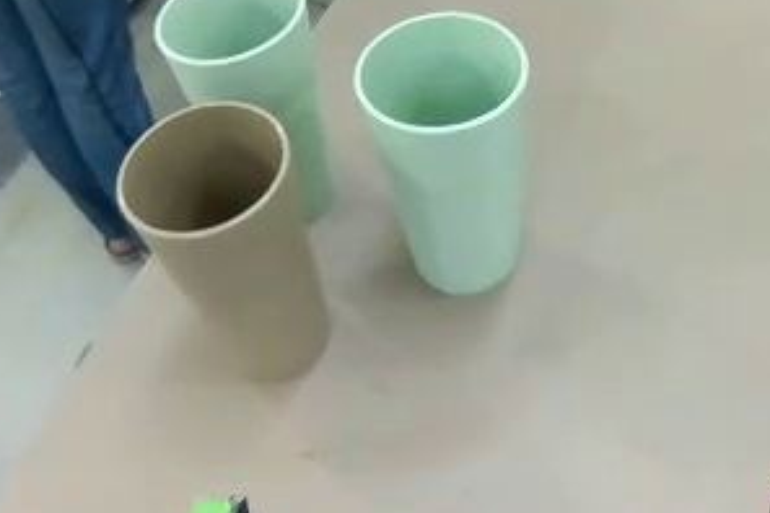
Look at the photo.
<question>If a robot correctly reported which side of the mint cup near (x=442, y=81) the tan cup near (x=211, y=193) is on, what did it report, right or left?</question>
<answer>Left.</answer>
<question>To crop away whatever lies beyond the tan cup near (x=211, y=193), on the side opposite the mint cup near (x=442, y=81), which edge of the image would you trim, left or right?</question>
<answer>Left.</answer>
